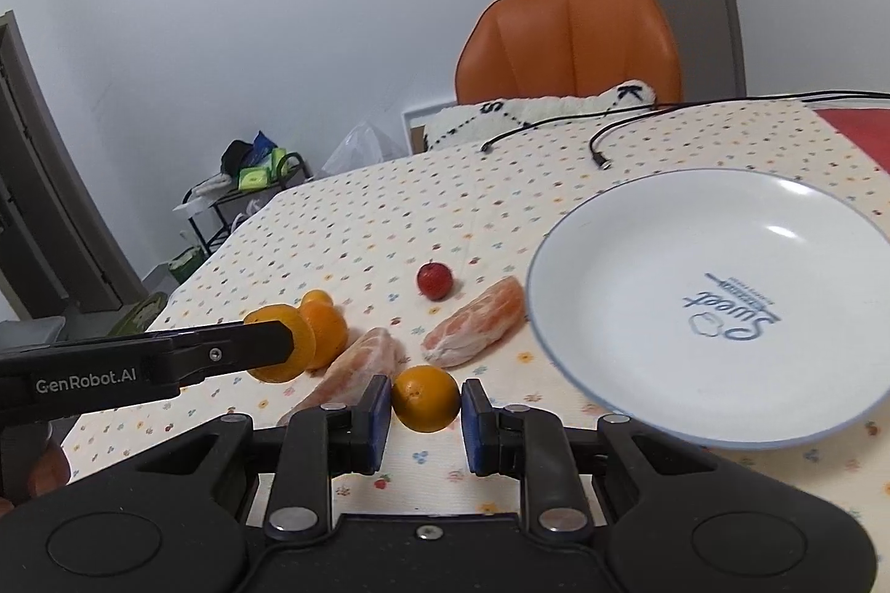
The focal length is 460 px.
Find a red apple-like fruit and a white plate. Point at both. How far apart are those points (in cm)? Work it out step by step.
Red apple-like fruit: at (434, 280), depth ≈ 30.1 cm
White plate: at (722, 307), depth ≈ 21.0 cm
Offset across the image ≈ 15.3 cm
Depth offset = 30.1 − 21.0 = 9.1 cm
Total distance = √(offset across the image² + depth offset²) = √(15.3² + 9.1²) = 17.8 cm
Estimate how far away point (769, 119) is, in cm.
37.8
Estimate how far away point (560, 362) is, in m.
0.178
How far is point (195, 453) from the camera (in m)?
0.076
